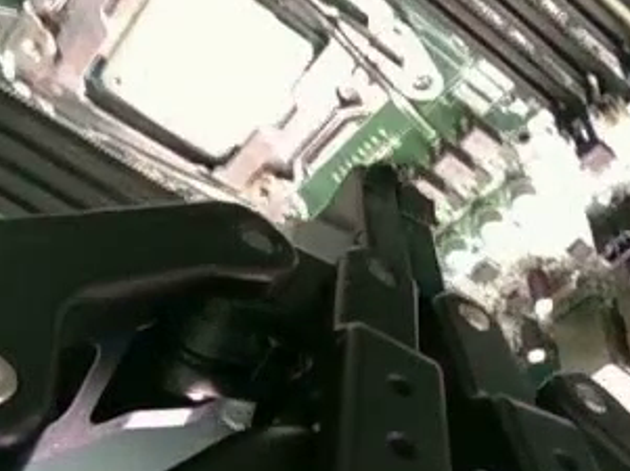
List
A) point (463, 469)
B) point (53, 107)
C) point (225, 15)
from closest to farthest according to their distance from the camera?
point (463, 469)
point (225, 15)
point (53, 107)

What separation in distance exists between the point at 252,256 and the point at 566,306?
6.78 inches

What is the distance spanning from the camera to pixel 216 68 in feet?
0.669

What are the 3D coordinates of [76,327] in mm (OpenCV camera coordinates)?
(-26, 10, 89)

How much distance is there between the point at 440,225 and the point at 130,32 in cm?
10.1

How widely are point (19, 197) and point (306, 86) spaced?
3.73 inches

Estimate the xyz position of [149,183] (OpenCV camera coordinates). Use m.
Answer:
(-0.047, -0.015, 0.237)

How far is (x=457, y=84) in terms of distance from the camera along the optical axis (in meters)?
0.211

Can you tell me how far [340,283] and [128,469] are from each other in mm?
148

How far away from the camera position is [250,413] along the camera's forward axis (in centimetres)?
11.5

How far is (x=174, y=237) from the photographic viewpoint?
10.5 cm

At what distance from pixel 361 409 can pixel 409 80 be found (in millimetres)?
137

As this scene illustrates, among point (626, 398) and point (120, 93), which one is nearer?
point (120, 93)

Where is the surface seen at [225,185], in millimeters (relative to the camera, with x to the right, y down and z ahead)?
(-25, -14, 233)

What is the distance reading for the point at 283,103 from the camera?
0.209 metres

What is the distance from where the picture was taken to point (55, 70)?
0.687ft

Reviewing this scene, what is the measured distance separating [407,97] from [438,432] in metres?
0.138

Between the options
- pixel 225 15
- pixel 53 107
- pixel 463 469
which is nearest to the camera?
pixel 463 469

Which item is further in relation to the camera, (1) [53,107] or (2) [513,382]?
(1) [53,107]

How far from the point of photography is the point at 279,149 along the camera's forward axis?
0.718 ft

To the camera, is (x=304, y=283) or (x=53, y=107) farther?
(x=53, y=107)

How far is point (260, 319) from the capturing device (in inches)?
4.31

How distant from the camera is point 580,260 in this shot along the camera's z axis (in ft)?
0.807
